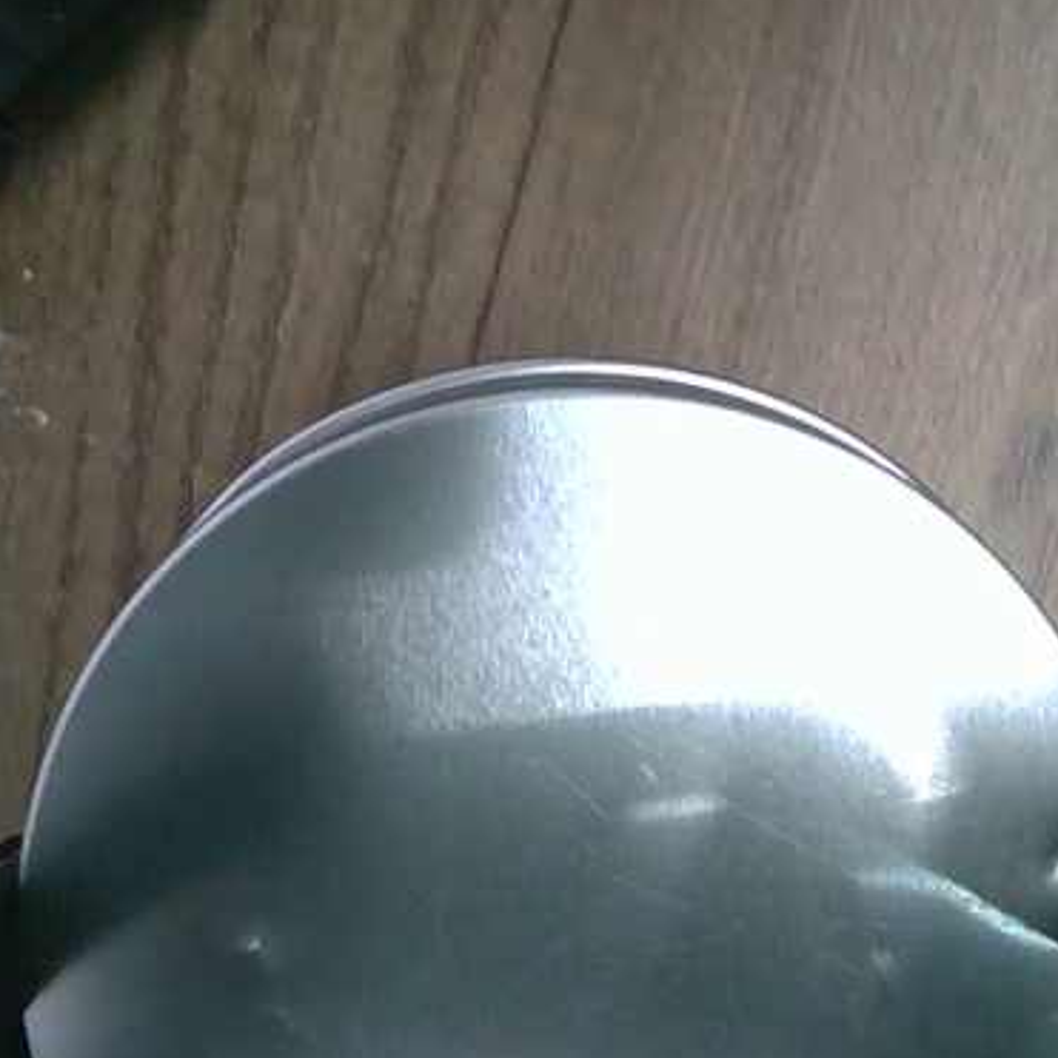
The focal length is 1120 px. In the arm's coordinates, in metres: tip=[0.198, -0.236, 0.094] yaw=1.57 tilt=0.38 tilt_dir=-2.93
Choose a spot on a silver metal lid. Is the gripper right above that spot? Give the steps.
Silver metal lid: pixel (577, 777)
Going straight down, the gripper lands at: (586, 896)
Offset right in the picture ≈ 0.001 m
Offset up in the picture ≈ 0.016 m
Picture right, in the arm's axes = (cos(yaw), sin(yaw)) = (cos(1.57), sin(1.57)) = (0.001, 1.000)
Picture up, in the arm's axes = (-sin(yaw), cos(yaw)) = (-1.000, 0.001)
Move = offset right × picture right + offset up × picture up = 0.001 × (0.001, 1.000) + 0.016 × (-1.000, 0.001) = (-0.016, 0.001) m
Goal = tip + move = (0.198, -0.236) + (-0.016, 0.001) = (0.182, -0.235) m
Distance to move = √((-0.016)² + 0.001²) = 0.016 m
Lined up (within 0.02 m)? 0.016 < 0.02, so yes
